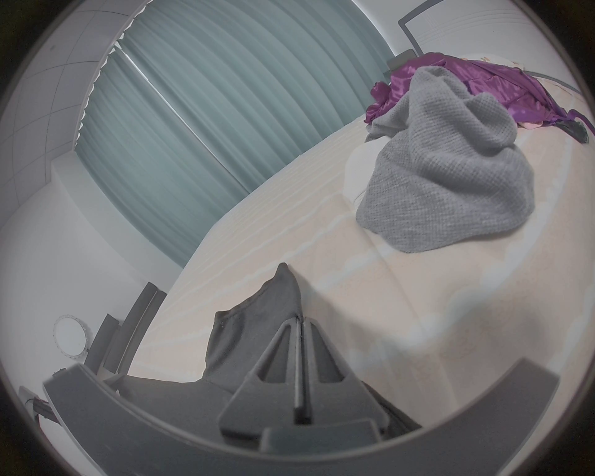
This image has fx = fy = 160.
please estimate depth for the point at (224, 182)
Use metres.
1.354 metres

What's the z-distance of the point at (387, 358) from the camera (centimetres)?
7.6 centimetres

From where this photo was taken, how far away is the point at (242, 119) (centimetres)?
104.1 centimetres

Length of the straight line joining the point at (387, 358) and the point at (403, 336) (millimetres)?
17 millimetres

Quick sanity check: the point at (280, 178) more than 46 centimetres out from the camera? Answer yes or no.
yes

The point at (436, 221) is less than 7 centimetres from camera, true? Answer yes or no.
no

